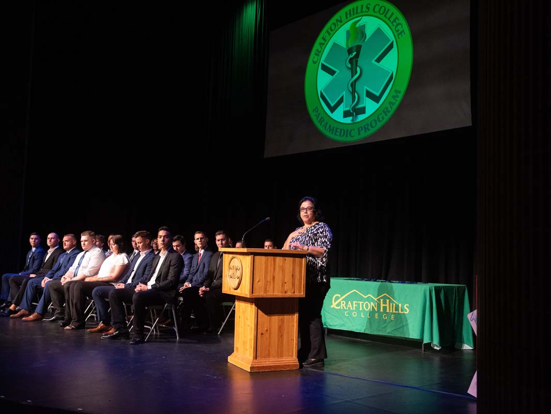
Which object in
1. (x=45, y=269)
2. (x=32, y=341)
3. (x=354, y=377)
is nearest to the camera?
(x=354, y=377)

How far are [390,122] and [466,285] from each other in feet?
7.23

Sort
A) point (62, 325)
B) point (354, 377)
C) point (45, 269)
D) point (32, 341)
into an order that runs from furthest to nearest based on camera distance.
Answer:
point (45, 269) > point (62, 325) > point (32, 341) > point (354, 377)

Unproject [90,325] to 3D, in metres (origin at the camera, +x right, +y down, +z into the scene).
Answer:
(-2.52, 1.61, 6.97)

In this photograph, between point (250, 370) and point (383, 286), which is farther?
point (383, 286)

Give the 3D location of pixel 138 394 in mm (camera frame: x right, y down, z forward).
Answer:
(-908, 1238, 3386)

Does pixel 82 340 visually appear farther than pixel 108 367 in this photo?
Yes

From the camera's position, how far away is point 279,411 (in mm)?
3041

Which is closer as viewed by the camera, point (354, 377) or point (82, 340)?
point (354, 377)

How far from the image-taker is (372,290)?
5.92m

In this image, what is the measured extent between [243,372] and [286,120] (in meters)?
4.76

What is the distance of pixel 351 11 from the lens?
711 cm

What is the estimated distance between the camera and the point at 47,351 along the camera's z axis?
4.88 m

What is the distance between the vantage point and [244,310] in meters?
4.43

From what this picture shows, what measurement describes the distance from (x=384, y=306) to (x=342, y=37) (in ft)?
12.4

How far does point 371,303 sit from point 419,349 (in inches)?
28.0

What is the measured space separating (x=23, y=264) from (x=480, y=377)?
968cm

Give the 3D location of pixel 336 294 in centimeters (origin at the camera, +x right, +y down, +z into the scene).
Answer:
(75, 109, 631)

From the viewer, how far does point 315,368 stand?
4.37 metres

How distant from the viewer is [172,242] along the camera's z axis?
745 cm

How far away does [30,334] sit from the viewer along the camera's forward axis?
5919mm

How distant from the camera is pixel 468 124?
570 cm

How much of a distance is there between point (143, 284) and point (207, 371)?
2.18 metres
